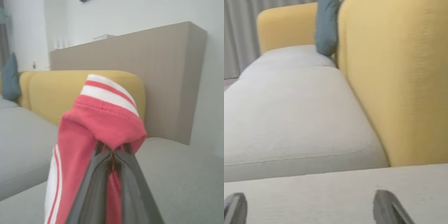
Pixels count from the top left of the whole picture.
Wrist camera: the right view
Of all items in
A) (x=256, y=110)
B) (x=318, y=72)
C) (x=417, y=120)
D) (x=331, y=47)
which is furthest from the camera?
(x=331, y=47)

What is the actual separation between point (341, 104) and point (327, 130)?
0.23 m

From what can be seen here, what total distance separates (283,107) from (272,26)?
2.11 meters

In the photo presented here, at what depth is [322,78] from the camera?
1.37 meters

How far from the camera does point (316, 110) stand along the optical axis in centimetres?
91.2

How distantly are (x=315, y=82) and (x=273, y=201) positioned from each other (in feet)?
2.96

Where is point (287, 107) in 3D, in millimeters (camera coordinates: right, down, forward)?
(-145, -14, 955)

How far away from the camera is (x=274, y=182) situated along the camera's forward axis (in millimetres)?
480

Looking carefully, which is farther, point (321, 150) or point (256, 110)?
point (256, 110)

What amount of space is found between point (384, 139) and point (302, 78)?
2.343ft

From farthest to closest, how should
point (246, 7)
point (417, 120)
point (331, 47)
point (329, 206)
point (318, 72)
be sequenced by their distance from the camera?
point (246, 7) → point (331, 47) → point (318, 72) → point (417, 120) → point (329, 206)

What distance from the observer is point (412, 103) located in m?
0.63

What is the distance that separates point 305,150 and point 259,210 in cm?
30.2

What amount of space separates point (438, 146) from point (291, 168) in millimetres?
300

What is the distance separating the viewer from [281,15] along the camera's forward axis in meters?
2.86

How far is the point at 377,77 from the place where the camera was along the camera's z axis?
0.85m

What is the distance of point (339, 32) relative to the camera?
72.61 inches

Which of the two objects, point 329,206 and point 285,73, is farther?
point 285,73

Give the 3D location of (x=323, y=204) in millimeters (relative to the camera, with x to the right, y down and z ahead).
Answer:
(-16, 120, 400)

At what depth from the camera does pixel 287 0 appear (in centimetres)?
373.0

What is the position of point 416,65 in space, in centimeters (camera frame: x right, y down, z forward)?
(14.2, -7.9, 60.6)

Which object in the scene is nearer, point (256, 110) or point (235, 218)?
point (235, 218)

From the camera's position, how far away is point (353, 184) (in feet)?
1.50
